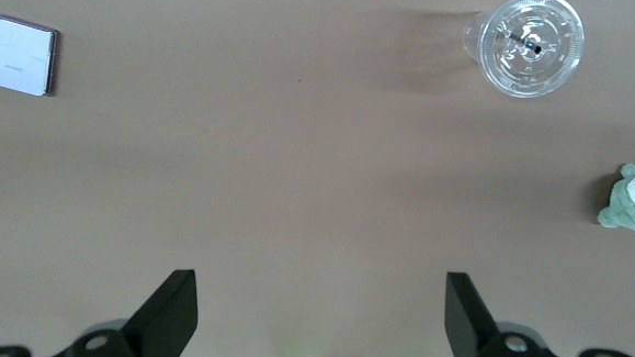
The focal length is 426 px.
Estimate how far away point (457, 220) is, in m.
0.604
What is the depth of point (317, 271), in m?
0.622
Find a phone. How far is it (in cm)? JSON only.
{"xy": [26, 56], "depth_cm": 51.9}
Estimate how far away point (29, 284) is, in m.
0.623
